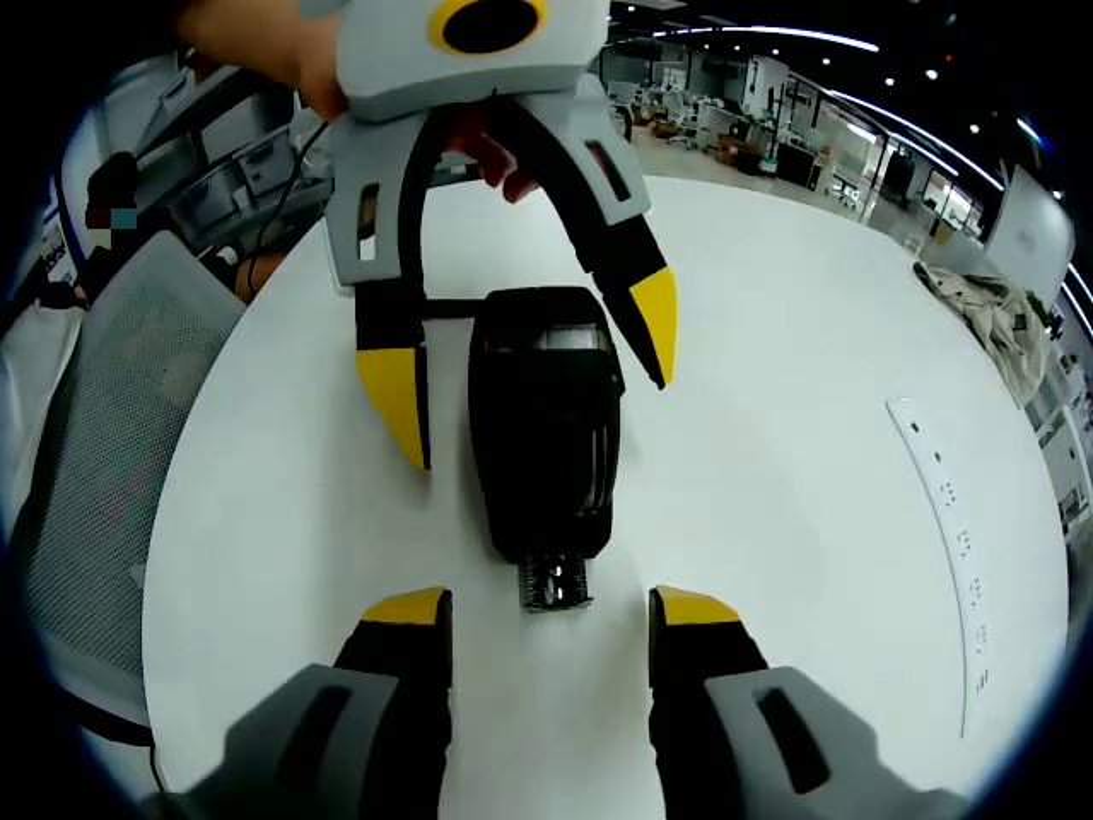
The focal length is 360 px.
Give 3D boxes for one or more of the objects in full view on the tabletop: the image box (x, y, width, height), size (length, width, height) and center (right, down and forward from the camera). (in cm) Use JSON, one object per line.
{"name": "black electronic device", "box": [468, 287, 157, 325], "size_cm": [8.7, 4.1, 8.4], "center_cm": [0.0, 2.0, 12.1]}

